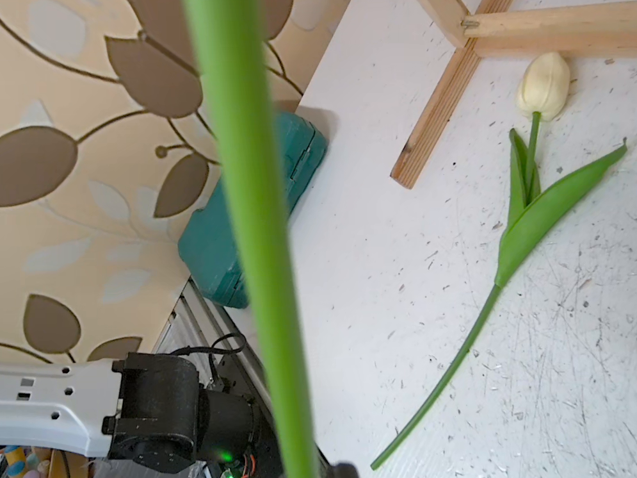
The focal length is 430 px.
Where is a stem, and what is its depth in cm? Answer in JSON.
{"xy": [495, 291], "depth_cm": 30.7}
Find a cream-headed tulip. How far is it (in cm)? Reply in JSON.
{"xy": [542, 91], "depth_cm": 30.3}
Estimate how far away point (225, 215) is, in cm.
57.0
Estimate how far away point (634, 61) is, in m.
0.29
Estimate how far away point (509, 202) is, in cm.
31.8
